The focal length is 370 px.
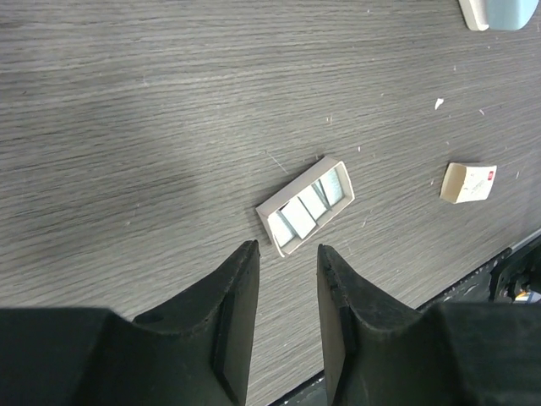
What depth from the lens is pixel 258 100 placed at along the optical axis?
18.1cm

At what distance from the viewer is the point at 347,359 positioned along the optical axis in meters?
0.062

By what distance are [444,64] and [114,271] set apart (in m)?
0.246

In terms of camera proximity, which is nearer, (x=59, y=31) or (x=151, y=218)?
(x=59, y=31)

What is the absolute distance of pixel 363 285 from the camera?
9.5cm

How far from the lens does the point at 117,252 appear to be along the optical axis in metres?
0.167

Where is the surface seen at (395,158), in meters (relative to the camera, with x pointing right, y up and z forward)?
(0.088, 0.031, 0.252)

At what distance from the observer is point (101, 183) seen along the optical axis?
0.154 metres

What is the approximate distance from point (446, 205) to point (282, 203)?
0.187 meters

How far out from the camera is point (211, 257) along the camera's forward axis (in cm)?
19.5

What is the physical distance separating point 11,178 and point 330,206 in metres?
0.155

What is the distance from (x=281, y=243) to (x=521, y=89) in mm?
283

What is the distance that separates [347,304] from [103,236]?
0.120 m

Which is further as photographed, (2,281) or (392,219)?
(392,219)

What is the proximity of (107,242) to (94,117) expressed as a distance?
5.3 cm

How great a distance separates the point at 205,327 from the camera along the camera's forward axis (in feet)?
0.207

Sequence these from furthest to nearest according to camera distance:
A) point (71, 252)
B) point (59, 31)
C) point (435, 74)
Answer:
point (435, 74) → point (71, 252) → point (59, 31)

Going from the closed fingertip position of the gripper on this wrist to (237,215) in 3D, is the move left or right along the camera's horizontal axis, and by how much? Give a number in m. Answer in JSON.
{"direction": "left", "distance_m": 0.024}

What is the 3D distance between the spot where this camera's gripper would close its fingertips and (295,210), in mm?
56

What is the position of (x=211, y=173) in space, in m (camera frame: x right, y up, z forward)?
(-0.028, 0.014, 0.180)

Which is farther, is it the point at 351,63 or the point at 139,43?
the point at 351,63

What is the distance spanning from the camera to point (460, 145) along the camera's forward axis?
0.293m

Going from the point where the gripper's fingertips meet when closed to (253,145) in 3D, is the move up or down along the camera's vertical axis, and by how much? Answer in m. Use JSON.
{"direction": "up", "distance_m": 0.048}

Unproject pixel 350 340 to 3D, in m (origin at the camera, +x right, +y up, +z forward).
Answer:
(0.014, -0.023, 0.061)

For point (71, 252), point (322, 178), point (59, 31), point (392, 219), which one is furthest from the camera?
point (392, 219)

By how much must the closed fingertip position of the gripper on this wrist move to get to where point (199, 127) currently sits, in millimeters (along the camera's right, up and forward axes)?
(-39, 53, 20)

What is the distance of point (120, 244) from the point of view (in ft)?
0.545
